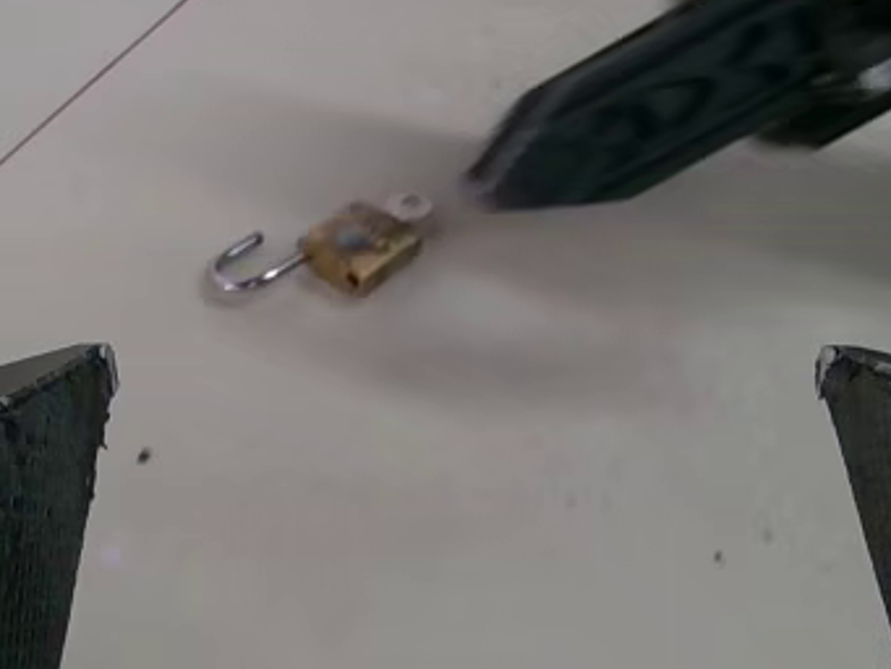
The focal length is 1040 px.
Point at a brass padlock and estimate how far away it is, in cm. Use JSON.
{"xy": [356, 246], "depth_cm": 25.4}
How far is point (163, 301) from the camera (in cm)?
24.4
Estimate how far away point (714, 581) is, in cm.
19.7
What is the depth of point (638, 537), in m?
0.204
